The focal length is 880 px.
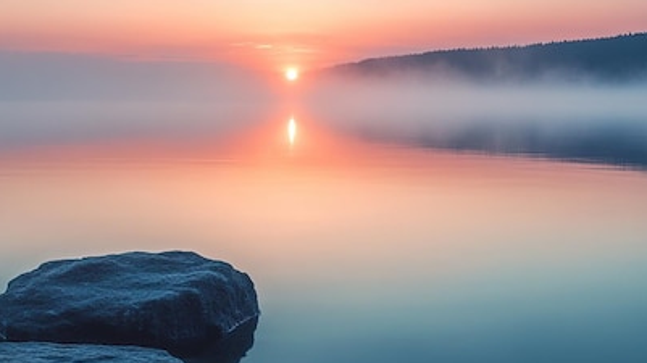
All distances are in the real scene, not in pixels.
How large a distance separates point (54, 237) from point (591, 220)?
1256 centimetres

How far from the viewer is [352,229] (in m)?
20.0

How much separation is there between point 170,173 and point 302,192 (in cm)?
735

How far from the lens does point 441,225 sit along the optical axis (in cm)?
2067

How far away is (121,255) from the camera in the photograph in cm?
1268

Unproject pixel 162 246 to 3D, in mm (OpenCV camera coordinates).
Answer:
(-3361, 1345, 18385)

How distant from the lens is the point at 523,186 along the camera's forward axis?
93.4 ft

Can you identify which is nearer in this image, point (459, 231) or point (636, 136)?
point (459, 231)

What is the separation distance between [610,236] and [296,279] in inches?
318

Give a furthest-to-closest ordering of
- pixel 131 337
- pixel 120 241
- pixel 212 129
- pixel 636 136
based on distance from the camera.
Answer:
pixel 212 129 > pixel 636 136 > pixel 120 241 > pixel 131 337

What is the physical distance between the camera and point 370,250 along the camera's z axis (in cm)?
1749

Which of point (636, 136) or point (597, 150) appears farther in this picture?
point (636, 136)

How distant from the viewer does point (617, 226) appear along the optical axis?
20.6 meters

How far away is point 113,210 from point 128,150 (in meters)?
22.6

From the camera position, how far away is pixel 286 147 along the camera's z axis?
49951 mm

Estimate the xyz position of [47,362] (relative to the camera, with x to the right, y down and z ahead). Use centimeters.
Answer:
(-266, 174, 851)

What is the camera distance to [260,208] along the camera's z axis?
933 inches

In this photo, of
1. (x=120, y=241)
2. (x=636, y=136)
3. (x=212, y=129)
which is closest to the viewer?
(x=120, y=241)

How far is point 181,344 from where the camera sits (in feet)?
35.5

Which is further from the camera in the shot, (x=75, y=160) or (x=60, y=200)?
(x=75, y=160)

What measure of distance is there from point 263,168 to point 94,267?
24.0 m

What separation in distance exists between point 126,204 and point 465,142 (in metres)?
30.7

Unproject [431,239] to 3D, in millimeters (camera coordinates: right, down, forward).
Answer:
(2279, 1225, 18716)
